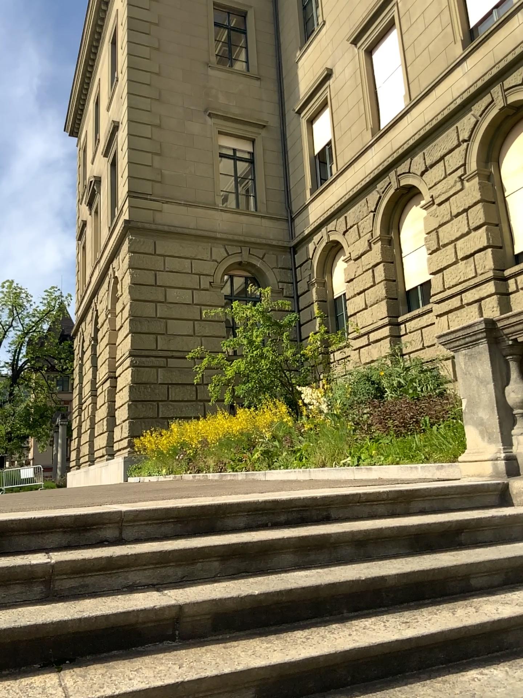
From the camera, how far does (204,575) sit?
7.64 feet

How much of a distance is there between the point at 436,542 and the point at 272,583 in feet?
3.42

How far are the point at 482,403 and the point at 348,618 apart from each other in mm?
2299

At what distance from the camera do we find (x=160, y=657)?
72.7 inches

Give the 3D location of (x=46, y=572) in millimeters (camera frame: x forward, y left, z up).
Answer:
(2254, 831, -896)

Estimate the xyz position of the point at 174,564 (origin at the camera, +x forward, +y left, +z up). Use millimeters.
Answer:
(2414, 358, -926)

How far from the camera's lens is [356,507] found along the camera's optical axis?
3150 millimetres

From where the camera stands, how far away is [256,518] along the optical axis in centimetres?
289

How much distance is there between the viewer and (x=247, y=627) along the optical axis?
212 cm

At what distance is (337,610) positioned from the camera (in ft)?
7.48

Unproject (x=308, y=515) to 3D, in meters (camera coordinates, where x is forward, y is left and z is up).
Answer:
(2.99, -0.24, -0.89)

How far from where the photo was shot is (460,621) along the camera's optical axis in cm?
219

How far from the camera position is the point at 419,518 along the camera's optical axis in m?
3.06

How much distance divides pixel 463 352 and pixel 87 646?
10.3 feet

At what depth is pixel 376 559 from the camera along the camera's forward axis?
2646 mm
